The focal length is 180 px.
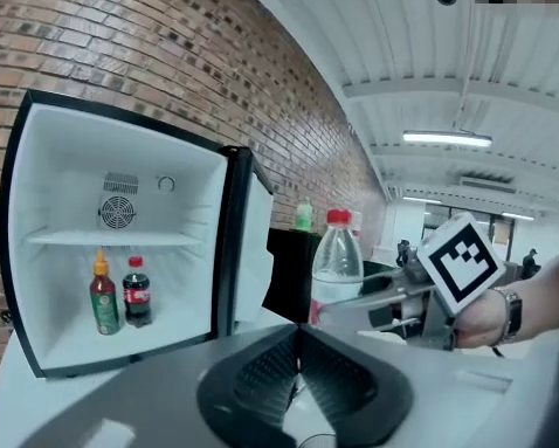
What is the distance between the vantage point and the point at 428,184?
142.35 inches

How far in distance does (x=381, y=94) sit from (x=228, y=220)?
2.26 metres

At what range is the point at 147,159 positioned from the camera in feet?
1.19

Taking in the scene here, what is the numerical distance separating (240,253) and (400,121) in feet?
10.03

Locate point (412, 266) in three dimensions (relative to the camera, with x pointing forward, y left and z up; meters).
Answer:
(0.157, -0.143, -0.043)

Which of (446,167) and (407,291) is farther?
(446,167)

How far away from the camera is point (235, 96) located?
30.46 inches

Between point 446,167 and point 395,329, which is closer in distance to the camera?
point 395,329

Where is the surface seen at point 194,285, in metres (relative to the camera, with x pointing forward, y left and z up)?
(0.412, 0.218, -0.154)

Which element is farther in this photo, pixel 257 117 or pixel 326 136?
pixel 326 136

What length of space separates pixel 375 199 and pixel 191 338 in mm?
4256

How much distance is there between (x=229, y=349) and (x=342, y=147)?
210.5cm

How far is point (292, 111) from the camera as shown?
1115 mm

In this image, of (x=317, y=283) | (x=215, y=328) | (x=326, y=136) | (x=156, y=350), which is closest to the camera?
(x=317, y=283)

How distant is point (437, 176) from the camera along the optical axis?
3.21 m

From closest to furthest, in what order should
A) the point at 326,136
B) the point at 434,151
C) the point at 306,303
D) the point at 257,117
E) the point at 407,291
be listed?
1. the point at 407,291
2. the point at 306,303
3. the point at 257,117
4. the point at 326,136
5. the point at 434,151

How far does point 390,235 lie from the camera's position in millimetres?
4715

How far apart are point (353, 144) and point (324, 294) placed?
7.908ft

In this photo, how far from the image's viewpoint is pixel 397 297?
135mm

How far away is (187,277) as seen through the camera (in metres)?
0.44

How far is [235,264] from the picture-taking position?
0.38 m

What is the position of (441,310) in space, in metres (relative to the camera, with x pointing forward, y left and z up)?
(0.108, -0.142, -0.074)

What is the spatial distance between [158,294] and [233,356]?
54.4cm
